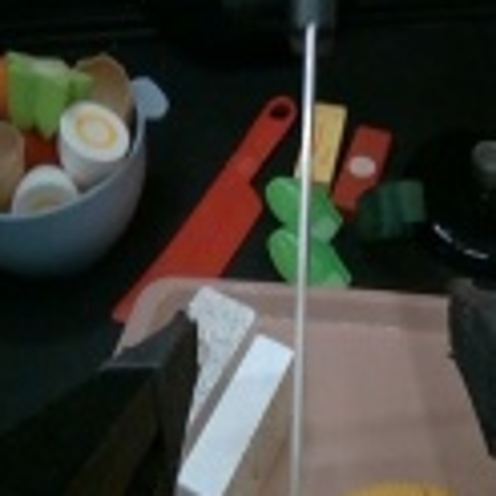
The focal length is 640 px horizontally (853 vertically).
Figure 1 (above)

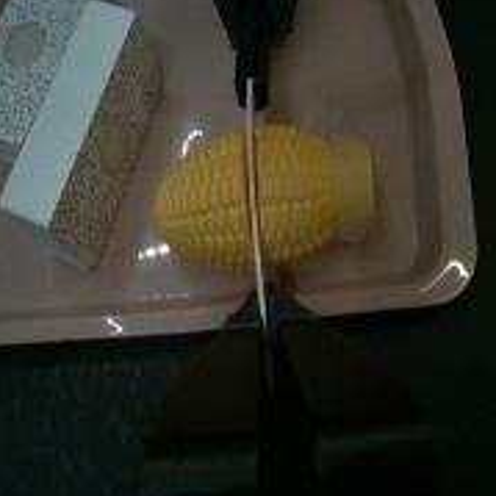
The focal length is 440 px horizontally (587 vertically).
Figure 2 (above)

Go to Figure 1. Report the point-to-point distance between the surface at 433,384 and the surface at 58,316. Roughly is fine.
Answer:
Approximately 9 inches.
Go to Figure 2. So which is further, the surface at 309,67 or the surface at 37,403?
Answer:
The surface at 309,67.
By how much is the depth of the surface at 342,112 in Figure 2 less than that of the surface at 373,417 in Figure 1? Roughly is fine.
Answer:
6 inches.
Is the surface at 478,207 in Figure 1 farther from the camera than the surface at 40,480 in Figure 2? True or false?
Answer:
True.
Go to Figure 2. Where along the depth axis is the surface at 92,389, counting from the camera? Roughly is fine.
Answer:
Approximately 7 inches.
